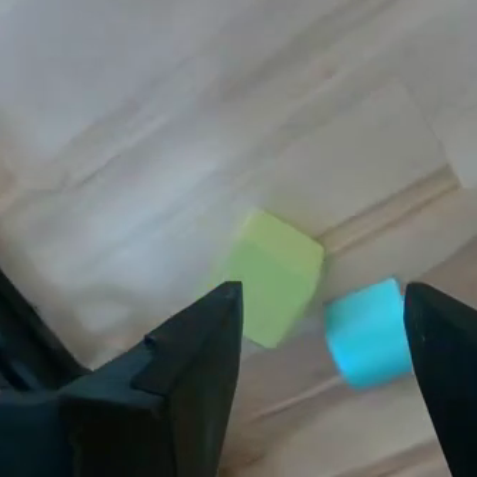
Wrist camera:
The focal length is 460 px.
To push the yellow-green block at [276, 277] toward the teal block at [365, 334], should I put my hand on the right or left side of the yellow-green block at [276, 277], as seen from the camera? Answer: left
Is it accurate to tell a viewer of this photo that the yellow-green block at [276, 277] sits on the left side of the teal block at [365, 334]? Answer: yes
